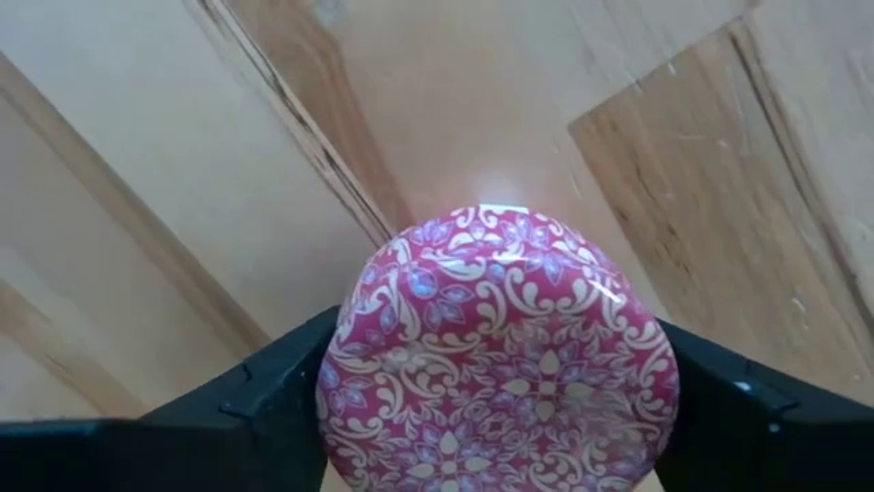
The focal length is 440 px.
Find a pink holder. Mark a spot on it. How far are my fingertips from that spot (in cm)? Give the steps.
Where the fingertips would meet: pixel (488, 323), depth ≈ 10.9 cm
Pink holder: pixel (499, 381), depth ≈ 7.2 cm
Ahead = object depth - fingertip depth = 7.2 - 10.9 = -3.7 cm
Right of the fingertips ≈ -0.2 cm
Down from the fingertips ≈ 0.3 cm
Total distance = √(ahead² + right² + down²) = √((-3.7)² + (-0.2)² + 0.3²) = 3.7 cm
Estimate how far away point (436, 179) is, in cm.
9.8
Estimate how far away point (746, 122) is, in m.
0.093
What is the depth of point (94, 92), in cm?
9.2
